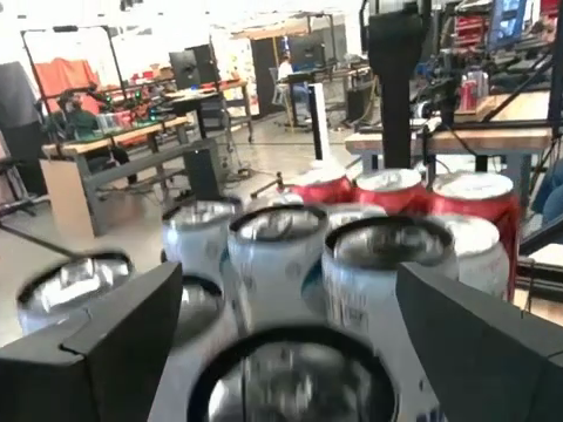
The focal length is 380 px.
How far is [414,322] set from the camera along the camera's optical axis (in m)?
0.098

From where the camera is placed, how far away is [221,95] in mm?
4733

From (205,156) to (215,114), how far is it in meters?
1.187

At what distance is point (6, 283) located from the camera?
288.9 centimetres

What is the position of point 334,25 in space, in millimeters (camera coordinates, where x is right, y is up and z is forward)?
(744, 2619, 5402)

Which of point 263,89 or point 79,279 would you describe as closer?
point 79,279

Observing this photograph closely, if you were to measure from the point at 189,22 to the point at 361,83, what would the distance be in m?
2.546

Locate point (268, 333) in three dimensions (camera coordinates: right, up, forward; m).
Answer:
(-0.004, -0.038, 0.119)

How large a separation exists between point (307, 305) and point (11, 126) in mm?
5261

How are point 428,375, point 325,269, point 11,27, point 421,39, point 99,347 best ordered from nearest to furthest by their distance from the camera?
point 99,347 < point 428,375 < point 325,269 < point 421,39 < point 11,27

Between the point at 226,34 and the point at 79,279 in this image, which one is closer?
the point at 79,279

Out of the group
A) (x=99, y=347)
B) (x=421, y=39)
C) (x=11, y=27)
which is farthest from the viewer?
(x=11, y=27)

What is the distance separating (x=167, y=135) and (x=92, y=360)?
449.2cm

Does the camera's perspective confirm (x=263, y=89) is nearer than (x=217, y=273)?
No

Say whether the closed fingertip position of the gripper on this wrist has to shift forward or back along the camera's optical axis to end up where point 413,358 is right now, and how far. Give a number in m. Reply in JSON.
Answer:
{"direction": "forward", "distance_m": 0.041}

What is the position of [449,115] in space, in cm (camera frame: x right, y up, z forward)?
(70.4, 40.1, 163.6)

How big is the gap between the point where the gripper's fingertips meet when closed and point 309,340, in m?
0.022

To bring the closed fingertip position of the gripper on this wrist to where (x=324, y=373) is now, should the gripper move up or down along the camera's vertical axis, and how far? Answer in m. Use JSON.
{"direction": "down", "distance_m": 0.028}

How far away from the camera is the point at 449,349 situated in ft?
0.277

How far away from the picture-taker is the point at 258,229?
0.648 feet

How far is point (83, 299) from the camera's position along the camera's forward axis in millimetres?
156

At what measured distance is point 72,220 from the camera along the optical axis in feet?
12.327

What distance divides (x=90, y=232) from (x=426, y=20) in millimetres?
3805

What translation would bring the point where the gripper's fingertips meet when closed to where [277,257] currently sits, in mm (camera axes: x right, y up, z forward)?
(-6, -2, 69)

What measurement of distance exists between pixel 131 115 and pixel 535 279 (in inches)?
154.76

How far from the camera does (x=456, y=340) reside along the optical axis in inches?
3.22

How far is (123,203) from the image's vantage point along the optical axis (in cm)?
413.0
